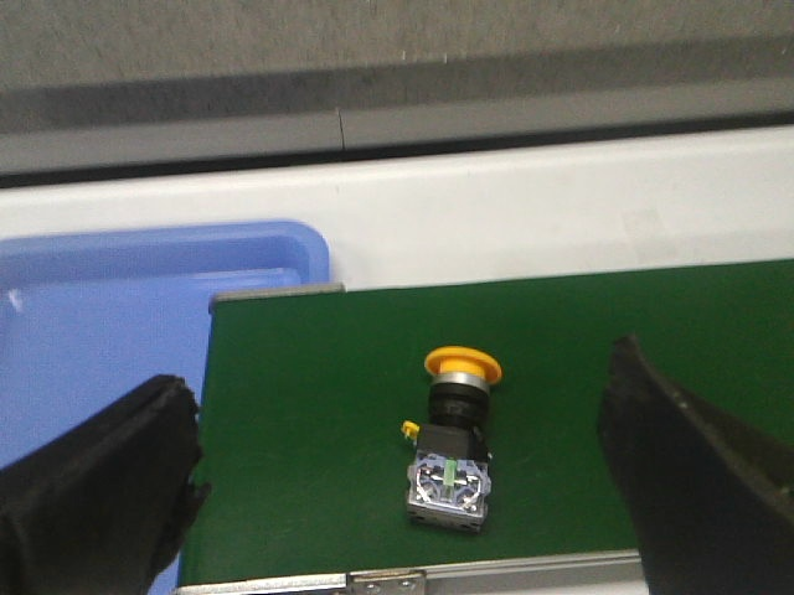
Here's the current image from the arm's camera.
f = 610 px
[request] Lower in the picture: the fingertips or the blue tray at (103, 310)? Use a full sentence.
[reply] The fingertips are lower in the picture.
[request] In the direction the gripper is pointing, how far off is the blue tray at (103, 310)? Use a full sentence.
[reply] In the pointing direction, the distance still to close between the jaws and the blue tray at (103, 310) is 0.284 meters.
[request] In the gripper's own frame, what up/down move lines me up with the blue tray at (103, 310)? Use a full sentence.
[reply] The up/down offset of the blue tray at (103, 310) from the tool axis, in the gripper's own frame, is 0.097 meters down.
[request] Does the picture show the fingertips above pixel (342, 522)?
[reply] Yes.
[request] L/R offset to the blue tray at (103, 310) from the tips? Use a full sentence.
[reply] The side offset from the fingertips to the blue tray at (103, 310) works out to 0.193 meters to the left.
